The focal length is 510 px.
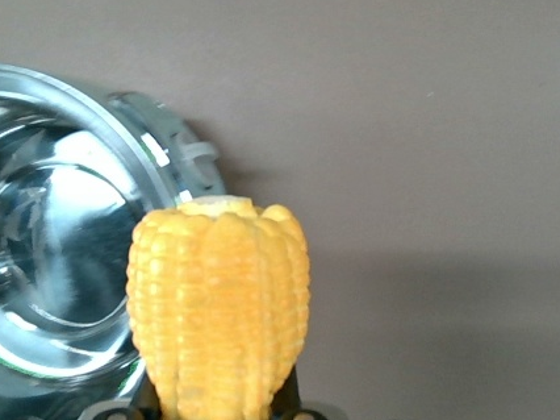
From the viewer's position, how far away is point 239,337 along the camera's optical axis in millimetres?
124

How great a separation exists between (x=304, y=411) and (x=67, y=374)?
0.297m

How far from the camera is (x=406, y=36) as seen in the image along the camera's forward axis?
0.383m

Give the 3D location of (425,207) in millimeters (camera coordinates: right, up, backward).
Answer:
(111, 2, -394)

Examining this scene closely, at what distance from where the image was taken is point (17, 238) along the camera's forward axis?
38.4cm

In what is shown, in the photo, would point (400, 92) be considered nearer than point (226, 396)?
No

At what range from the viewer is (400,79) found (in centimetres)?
38.6

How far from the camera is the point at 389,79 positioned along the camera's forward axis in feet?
1.269

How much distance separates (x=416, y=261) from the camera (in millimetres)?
398

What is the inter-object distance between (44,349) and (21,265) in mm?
67

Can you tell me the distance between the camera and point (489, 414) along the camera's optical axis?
0.404m

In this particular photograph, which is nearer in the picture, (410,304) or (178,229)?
(178,229)

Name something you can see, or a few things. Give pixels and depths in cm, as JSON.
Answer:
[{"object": "corn", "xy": [217, 315], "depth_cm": 12.3}]

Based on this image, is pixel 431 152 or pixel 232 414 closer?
pixel 232 414

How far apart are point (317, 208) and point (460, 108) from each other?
0.131m

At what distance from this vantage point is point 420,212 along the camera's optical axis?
1.294 feet

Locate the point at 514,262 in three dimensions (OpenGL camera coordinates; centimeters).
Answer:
(17.8, -4.0, -39.3)

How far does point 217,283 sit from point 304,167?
0.920ft
